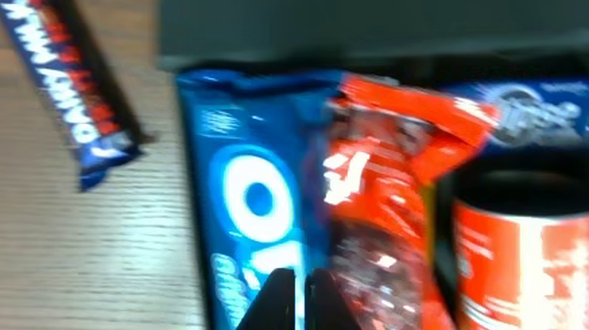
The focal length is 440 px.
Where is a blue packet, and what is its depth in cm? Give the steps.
Position in the image: (550, 107)
Edges: (518, 79), (521, 151)
Size in pixels = sqrt((521 - 518)^2 + (151 - 79)^2) = 72 px
True size ≈ 3.6 cm
Depth = focal length * true size / size in pixels = 440 * 3.6 / 72 = 22.0 cm
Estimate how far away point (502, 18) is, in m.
0.152
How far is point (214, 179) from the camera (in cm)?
14.7
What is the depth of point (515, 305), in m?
0.194
